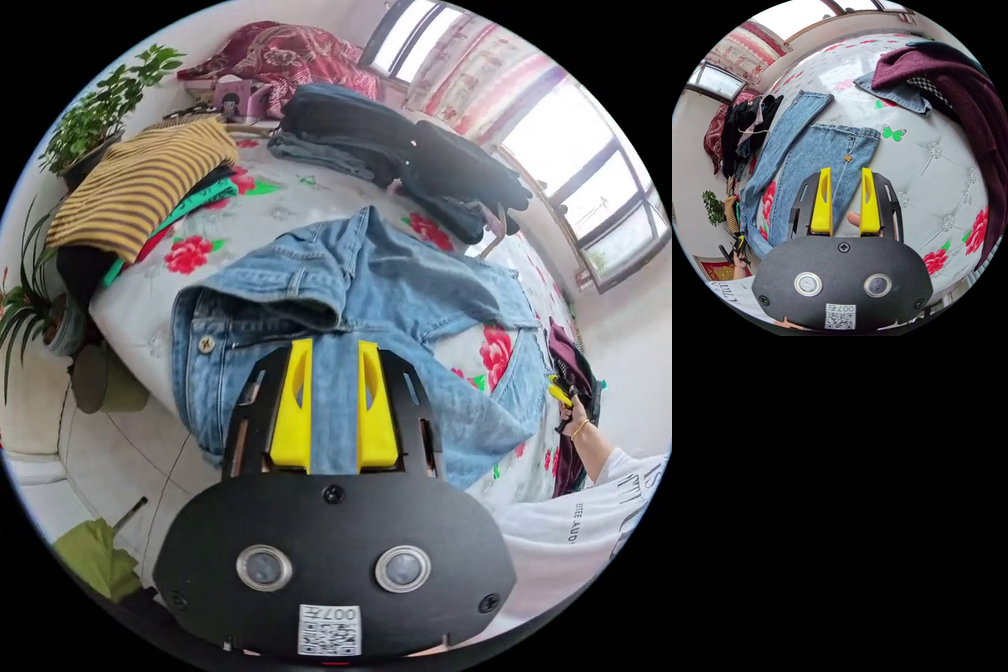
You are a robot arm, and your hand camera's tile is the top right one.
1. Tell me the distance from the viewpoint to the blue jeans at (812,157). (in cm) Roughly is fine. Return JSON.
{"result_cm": 28}
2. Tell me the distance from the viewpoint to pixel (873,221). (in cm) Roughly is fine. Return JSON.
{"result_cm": 6}
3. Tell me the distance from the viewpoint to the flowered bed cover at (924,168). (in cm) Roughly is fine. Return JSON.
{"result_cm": 16}
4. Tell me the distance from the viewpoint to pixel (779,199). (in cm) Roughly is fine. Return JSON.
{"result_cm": 31}
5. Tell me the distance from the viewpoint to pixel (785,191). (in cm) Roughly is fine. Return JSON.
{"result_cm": 30}
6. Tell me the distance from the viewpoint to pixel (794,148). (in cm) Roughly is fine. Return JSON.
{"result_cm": 33}
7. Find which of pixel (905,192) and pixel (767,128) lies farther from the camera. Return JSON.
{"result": "pixel (767,128)"}
